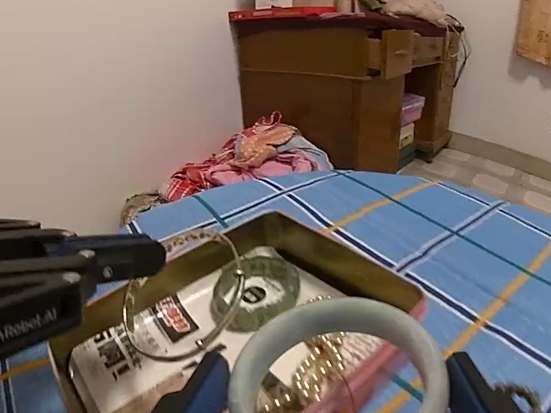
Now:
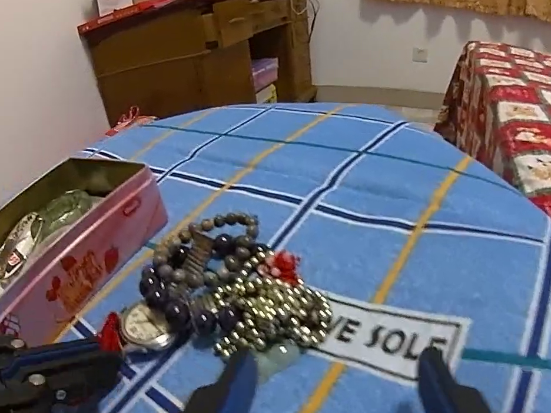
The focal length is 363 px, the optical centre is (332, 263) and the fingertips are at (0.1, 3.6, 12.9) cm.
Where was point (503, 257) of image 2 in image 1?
out of view
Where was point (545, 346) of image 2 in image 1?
out of view
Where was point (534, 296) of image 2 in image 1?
out of view
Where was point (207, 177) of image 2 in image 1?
[454, 299]
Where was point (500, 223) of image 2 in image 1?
out of view
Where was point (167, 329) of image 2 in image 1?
out of view
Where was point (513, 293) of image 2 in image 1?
out of view
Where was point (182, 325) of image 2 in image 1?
out of view
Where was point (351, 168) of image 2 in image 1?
out of view
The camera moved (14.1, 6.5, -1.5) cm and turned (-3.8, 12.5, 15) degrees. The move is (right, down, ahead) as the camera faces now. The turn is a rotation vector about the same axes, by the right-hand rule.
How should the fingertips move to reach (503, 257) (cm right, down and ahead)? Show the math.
Match in image 1: out of view, so can't triangulate
Depth ≈ 16.9 cm
Right of the camera ≈ 8.7 cm
Down from the camera ≈ -0.3 cm
Offset = (right, down, depth) - fingertips = (8.7, -0.3, 16.9) - (0.1, 3.6, 12.9) = (8.6, -3.9, 4.0) cm
Is that point where the fingertips would close? no
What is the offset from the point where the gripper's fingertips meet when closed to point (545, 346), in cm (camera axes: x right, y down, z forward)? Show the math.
Match in image 1: out of view, so can't triangulate
Depth ≈ 12.5 cm
Right of the camera ≈ 8.6 cm
Down from the camera ≈ 3.3 cm
Offset = (right, down, depth) - fingertips = (8.6, 3.3, 12.5) - (0.1, 3.6, 12.9) = (8.5, -0.3, -0.4) cm
Is that point where the fingertips would close? no
